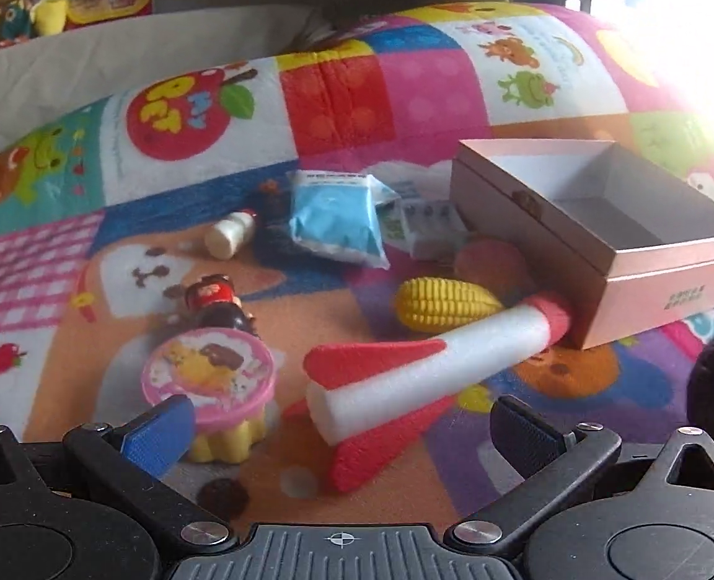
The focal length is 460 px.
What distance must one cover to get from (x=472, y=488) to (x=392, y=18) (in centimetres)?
61.5

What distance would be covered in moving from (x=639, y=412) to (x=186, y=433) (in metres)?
0.229

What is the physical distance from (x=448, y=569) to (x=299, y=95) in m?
0.440

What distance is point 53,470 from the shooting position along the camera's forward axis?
0.080m

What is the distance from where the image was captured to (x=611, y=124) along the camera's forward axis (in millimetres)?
466

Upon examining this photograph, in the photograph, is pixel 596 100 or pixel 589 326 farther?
pixel 596 100

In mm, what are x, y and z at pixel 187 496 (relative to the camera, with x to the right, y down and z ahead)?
(-71, 88, 175)

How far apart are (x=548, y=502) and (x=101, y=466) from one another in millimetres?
83

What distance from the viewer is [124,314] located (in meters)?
0.277

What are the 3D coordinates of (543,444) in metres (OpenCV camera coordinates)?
(0.046, 0.038, 0.104)

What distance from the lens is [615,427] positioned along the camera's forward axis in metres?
0.211

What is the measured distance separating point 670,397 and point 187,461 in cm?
26.6

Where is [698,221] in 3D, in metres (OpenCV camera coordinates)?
(0.310, -0.061, 0.334)

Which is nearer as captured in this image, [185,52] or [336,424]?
[336,424]

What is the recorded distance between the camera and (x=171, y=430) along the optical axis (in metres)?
0.117

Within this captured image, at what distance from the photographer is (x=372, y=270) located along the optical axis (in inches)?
12.95

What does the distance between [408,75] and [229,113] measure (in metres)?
0.183

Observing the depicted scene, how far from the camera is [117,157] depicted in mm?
415

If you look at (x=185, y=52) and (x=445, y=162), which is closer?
(x=445, y=162)

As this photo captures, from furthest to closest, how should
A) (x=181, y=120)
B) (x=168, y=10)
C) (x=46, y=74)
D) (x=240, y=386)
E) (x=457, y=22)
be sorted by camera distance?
(x=168, y=10) → (x=46, y=74) → (x=457, y=22) → (x=181, y=120) → (x=240, y=386)

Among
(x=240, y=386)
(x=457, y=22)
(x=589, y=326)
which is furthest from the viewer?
(x=457, y=22)

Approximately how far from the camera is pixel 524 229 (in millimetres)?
303

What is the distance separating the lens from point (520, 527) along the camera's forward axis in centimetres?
6.4
